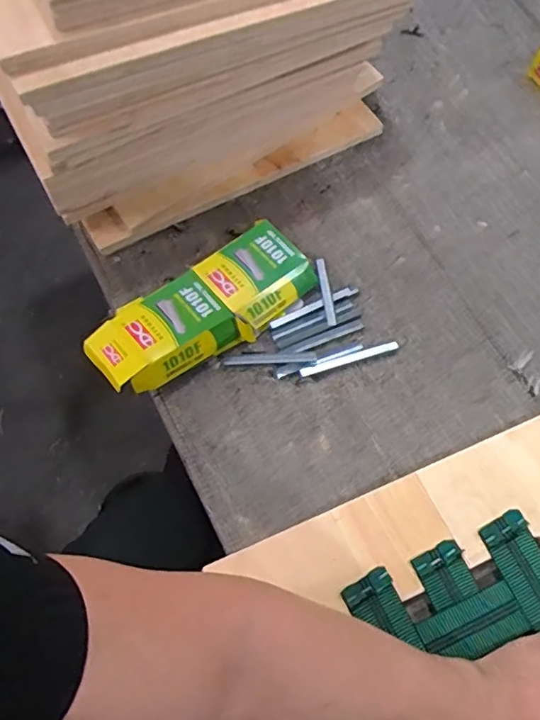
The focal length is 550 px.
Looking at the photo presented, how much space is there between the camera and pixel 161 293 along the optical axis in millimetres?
601

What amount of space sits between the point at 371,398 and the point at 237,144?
35.4cm

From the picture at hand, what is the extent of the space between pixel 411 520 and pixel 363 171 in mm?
440

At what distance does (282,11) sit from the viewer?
0.515 meters

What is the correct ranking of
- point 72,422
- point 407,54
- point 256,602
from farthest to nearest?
1. point 72,422
2. point 407,54
3. point 256,602

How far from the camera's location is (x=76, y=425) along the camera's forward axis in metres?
1.100

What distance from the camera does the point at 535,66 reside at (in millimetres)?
771

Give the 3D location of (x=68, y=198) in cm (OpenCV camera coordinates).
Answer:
(-21.9, -17.6, 60.0)

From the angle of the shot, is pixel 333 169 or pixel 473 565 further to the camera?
pixel 333 169

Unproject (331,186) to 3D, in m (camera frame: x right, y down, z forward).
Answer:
(0.079, -0.222, 0.708)

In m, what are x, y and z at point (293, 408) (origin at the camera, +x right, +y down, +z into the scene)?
(0.025, 0.052, 0.589)

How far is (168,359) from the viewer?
0.561m

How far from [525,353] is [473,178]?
254 millimetres

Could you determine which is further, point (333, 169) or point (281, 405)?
point (333, 169)

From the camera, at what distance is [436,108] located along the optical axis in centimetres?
76.5

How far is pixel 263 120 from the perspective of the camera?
2.176 feet

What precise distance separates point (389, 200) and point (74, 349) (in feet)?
2.598

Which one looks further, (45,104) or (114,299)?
(114,299)

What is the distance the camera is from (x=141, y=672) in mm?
300

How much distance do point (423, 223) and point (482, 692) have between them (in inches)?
19.63

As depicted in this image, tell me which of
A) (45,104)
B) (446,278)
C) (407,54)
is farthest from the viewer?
(407,54)

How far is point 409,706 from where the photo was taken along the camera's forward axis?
0.404 metres

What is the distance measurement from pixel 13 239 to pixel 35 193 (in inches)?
5.09
